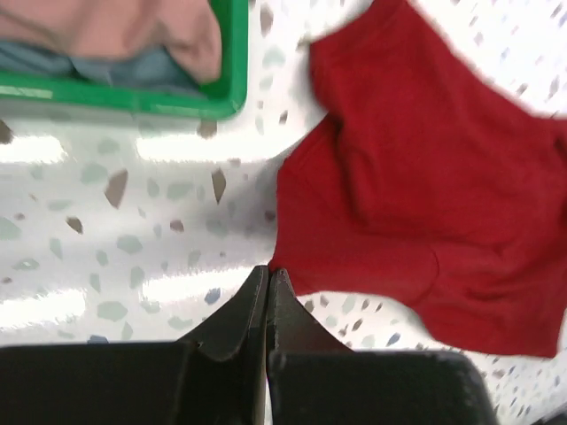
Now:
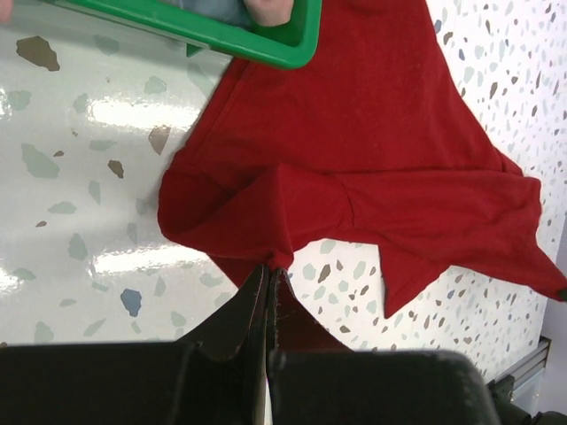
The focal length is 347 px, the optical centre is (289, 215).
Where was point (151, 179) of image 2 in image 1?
[111, 230]
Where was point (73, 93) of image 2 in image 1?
[30, 161]
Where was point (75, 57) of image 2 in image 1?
[30, 130]
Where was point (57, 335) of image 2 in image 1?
hidden
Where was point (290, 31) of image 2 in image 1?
[220, 84]
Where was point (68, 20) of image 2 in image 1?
[22, 100]
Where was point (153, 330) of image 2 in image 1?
hidden
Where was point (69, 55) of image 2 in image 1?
[24, 129]
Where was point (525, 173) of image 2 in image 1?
hidden
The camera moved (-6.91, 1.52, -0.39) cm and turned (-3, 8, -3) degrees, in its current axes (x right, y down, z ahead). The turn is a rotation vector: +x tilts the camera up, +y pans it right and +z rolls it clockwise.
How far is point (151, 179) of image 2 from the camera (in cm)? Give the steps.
Match in image 1: (111, 230)
Lens distortion: small
Without the rotation = (111, 230) rotated by (3, -8, 3) degrees = (45, 201)
Disparity in x = 45 - 151 = -106 px
Pixels from centre = 45 - 289 = -244 px
Depth = (focal length * move right - pixels from centre * move ahead) / disparity = (347 * (-6.91) - (-244) * (-0.39)) / (-106) = (-2397.77 - 95.16) / (-106) = -2492.93 / (-106) = 23.5 cm
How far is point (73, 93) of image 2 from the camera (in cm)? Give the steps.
Match in image 1: (30, 161)
Lens distortion: small
Without the rotation = (30, 161) rotated by (3, -8, 3) degrees = (-54, 117)
Disparity in x = -54 - 73 = -127 px
Pixels from centre = -54 - 289 = -343 px
Depth = (focal length * move right - pixels from centre * move ahead) / disparity = (347 * (-6.91) - (-343) * (-0.39)) / (-127) = (-2397.77 - 133.77) / (-127) = -2531.54 / (-127) = 19.9 cm
